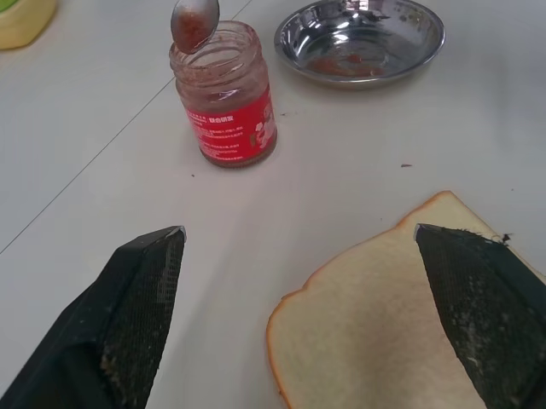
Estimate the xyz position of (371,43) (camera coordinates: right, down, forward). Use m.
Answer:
(0.092, -0.154, 0.309)

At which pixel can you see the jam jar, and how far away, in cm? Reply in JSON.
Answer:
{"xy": [223, 97], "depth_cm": 19.6}

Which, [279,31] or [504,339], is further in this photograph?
[279,31]

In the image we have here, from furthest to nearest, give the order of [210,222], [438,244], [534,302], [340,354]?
[210,222] → [340,354] → [438,244] → [534,302]

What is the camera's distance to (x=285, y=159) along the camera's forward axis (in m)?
0.247

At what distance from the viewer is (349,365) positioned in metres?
0.155

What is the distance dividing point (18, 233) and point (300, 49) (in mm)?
274

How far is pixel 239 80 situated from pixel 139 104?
0.491 feet

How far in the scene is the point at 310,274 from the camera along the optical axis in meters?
0.191

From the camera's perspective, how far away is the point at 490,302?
2.67 inches

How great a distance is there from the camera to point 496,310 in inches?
2.61

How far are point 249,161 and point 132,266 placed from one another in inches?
6.87

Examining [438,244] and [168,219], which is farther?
[168,219]

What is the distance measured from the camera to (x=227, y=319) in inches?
7.12

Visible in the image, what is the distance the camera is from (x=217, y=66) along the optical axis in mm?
191

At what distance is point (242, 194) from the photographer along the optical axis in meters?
0.233

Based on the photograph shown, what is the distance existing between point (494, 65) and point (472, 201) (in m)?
0.153

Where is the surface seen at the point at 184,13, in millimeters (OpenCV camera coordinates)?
(-46, -103, 175)
